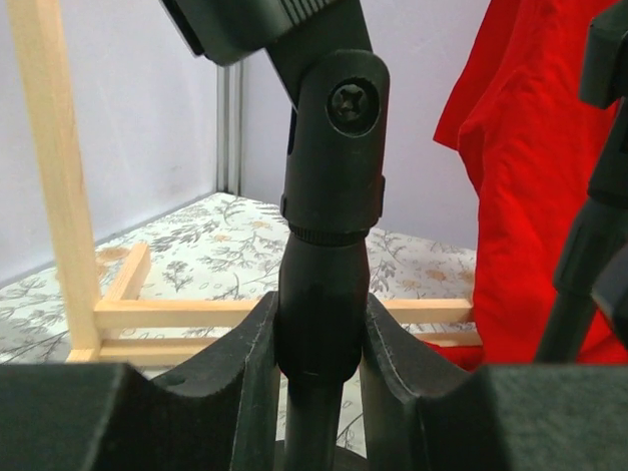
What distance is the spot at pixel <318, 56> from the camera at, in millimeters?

Estimated at 89 mm.

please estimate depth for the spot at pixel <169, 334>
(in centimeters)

Around 29.6 cm.

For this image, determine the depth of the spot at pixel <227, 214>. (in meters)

The camera is 0.524 m from the spot at pixel <227, 214>.

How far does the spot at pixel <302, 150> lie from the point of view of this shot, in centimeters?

Approximately 9.4 cm.

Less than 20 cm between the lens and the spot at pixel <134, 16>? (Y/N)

N

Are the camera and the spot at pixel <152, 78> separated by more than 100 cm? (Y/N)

N

